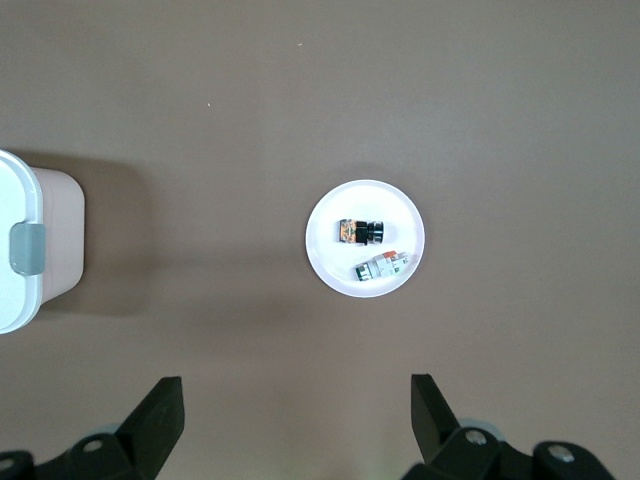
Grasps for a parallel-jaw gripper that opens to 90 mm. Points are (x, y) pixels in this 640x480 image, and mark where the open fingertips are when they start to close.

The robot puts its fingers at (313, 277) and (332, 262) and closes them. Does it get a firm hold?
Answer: Yes

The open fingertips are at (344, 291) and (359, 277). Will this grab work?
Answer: No

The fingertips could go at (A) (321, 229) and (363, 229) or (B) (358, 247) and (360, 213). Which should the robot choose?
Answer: B

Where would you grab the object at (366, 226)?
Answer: [[358, 248], [362, 213]]

